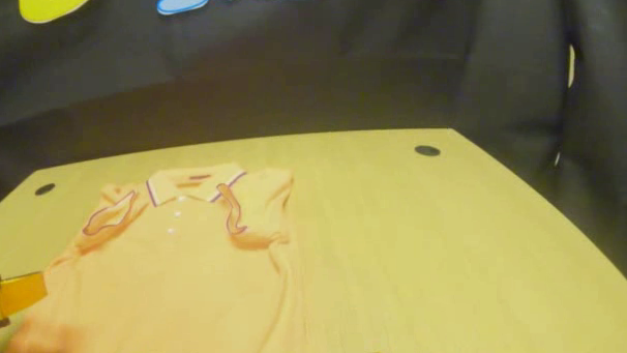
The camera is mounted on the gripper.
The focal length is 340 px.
<question>Which is farther out, the point at column 447, row 100 or the point at column 139, row 309? Format: JSON</question>
<answer>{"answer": "point at column 447, row 100"}</answer>
<question>Which is farther out, the point at column 506, row 182 or the point at column 438, row 225? Format: JSON</question>
<answer>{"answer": "point at column 506, row 182"}</answer>
<question>Which is farther out, the point at column 275, row 214 or the point at column 274, row 72? Format: JSON</question>
<answer>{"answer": "point at column 274, row 72"}</answer>
<question>Is it more than 50cm from the camera to the point at column 129, row 319? Format: JSON</question>
<answer>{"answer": false}</answer>
